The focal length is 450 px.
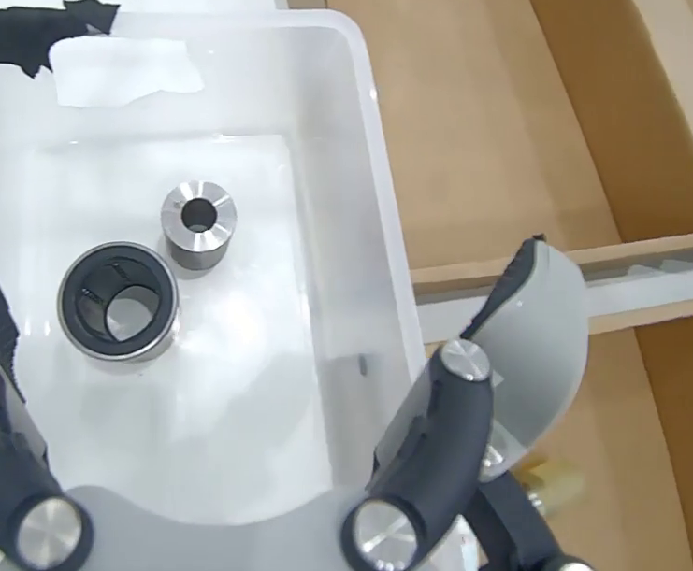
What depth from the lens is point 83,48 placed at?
17.2 centimetres

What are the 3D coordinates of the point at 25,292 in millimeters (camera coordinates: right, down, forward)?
(-179, 7, 221)

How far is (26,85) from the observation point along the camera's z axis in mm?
185

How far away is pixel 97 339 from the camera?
0.171 meters

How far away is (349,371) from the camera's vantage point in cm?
24.1

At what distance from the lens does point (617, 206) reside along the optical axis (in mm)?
342

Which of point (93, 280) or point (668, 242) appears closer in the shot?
point (93, 280)

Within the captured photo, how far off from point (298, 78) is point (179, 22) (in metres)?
0.074

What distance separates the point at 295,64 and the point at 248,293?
132 millimetres

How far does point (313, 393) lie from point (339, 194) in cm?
11.4

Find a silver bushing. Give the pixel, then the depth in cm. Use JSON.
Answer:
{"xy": [200, 220], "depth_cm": 21.5}

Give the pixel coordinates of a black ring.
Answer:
(120, 304)

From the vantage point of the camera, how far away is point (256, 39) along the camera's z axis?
0.196 metres

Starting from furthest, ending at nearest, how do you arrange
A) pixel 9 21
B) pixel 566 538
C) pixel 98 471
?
1. pixel 566 538
2. pixel 98 471
3. pixel 9 21

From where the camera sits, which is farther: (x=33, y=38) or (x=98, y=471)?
(x=98, y=471)

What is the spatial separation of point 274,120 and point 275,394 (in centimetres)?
16.7

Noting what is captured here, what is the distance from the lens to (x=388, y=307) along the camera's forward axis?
0.629 ft

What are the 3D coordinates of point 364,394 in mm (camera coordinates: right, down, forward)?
(7, 51, 226)

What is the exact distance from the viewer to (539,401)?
9.5 cm
